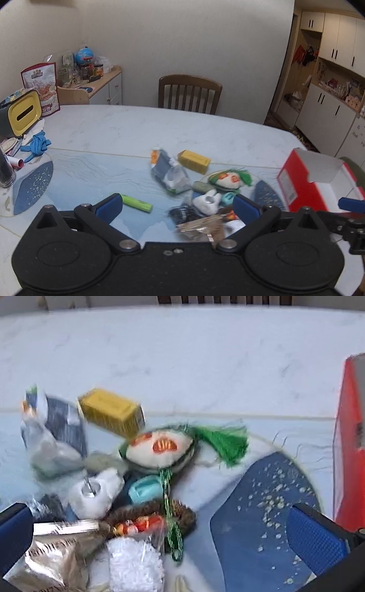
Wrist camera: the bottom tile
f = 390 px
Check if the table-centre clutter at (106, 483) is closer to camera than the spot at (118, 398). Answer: yes
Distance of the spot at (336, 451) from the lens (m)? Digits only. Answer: 0.360
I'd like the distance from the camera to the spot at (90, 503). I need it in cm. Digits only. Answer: 34.9
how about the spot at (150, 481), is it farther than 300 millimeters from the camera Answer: yes
